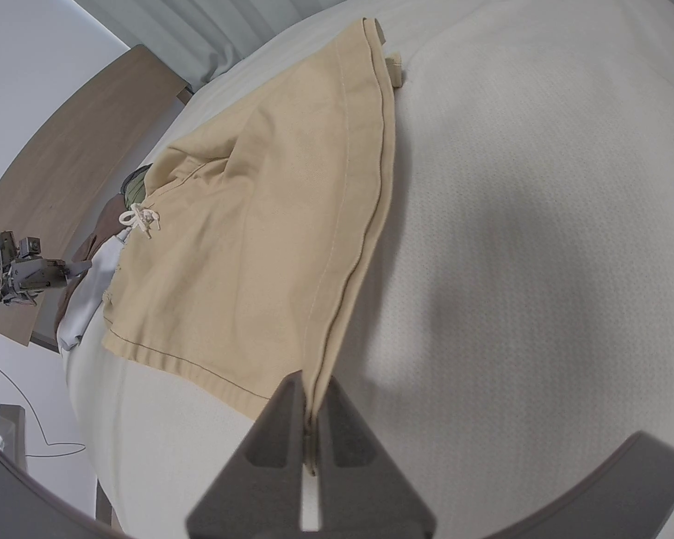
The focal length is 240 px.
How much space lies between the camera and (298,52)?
38.9 centimetres

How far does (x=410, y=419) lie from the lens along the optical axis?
0.08 meters

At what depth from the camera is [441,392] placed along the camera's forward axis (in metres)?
0.08

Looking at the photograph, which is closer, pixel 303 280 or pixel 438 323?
pixel 438 323

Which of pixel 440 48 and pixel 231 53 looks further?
pixel 231 53

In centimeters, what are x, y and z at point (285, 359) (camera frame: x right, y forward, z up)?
(-2.3, 10.6, -4.2)

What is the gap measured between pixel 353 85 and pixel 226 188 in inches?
5.51

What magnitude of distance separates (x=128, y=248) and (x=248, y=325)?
12.58 inches

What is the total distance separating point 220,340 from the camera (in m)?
0.13

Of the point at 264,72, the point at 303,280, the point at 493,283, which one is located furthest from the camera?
the point at 264,72

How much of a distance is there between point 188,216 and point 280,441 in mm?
238

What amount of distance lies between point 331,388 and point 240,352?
63 mm

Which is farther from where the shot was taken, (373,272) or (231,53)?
(231,53)

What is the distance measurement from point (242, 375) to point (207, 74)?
1.50 metres

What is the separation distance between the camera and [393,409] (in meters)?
0.09

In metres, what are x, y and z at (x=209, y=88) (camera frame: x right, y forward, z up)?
(-0.565, 0.816, 0.825)

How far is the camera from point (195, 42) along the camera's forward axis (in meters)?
0.76

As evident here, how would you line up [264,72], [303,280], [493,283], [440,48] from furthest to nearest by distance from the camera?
1. [264,72]
2. [440,48]
3. [303,280]
4. [493,283]

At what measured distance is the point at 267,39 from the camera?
808 mm

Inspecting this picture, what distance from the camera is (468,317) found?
8.6 cm

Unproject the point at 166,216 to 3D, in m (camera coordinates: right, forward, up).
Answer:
(-0.229, 0.270, 0.069)

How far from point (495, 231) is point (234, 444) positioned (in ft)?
0.54

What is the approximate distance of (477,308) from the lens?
86mm
